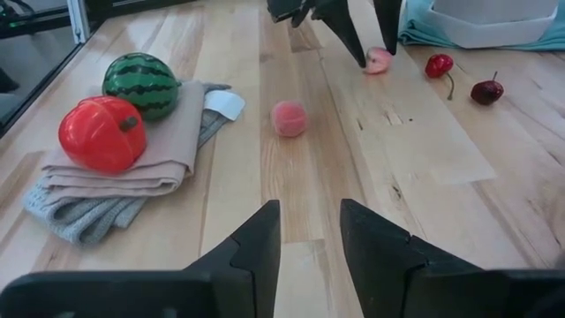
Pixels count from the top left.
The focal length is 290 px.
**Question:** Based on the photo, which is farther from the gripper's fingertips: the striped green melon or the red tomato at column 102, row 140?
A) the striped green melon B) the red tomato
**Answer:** A

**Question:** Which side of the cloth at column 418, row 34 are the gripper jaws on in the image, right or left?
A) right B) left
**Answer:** B

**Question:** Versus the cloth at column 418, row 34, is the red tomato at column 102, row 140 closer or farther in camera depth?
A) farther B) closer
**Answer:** B

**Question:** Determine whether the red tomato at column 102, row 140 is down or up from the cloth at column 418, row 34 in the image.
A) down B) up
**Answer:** A

